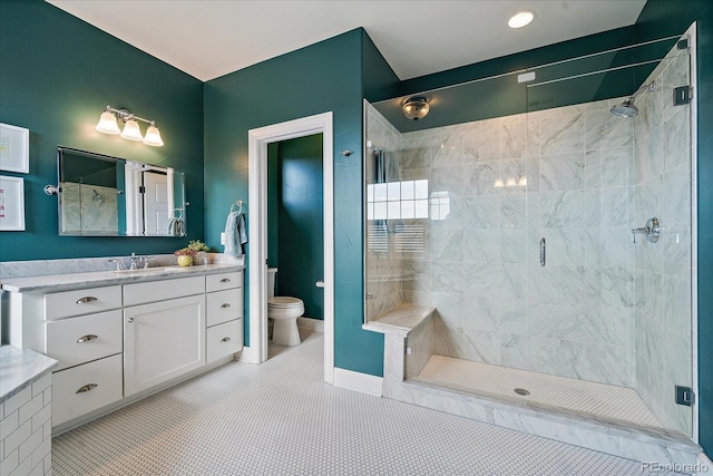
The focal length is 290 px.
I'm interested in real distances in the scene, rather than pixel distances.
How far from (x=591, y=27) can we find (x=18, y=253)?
4.14 metres

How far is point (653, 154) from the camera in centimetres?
181

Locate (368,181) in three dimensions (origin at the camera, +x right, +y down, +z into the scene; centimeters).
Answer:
(9, -43, 220)

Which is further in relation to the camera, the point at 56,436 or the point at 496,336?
the point at 496,336

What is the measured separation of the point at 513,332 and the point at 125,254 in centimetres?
325

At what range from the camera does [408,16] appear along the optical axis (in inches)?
80.0

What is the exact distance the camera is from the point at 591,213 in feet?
7.31

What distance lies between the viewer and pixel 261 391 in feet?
6.90

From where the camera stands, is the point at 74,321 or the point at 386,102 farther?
the point at 386,102

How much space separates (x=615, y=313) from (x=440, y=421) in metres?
1.57

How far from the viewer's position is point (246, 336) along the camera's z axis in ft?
8.64

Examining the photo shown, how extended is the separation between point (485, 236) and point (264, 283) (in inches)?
79.0

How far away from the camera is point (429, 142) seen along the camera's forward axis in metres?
2.71

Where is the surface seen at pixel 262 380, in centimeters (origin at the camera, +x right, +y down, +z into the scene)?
(-73, 111, 228)

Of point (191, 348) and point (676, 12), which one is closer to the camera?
point (676, 12)

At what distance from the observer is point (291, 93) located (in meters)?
2.43

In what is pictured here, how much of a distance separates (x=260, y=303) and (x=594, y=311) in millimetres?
2708

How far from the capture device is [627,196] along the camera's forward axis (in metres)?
2.11

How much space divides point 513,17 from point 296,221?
112 inches

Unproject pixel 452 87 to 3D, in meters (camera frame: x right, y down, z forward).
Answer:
(0.79, -1.23, 2.39)

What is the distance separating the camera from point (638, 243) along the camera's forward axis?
6.61ft
